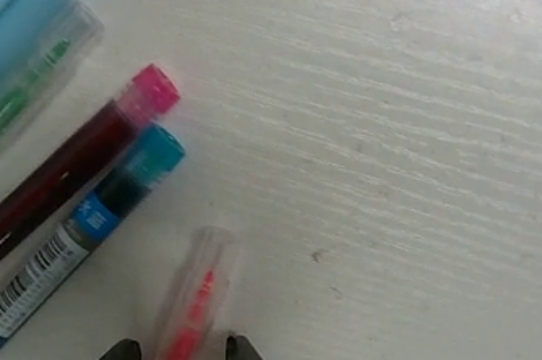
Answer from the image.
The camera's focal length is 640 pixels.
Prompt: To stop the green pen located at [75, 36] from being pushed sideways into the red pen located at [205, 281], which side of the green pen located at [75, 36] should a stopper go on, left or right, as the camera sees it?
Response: right

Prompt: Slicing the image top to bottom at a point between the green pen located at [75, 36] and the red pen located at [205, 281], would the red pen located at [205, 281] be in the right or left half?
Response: right

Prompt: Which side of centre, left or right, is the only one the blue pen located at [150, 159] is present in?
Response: left

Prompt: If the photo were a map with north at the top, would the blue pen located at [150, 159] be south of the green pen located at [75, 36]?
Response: yes

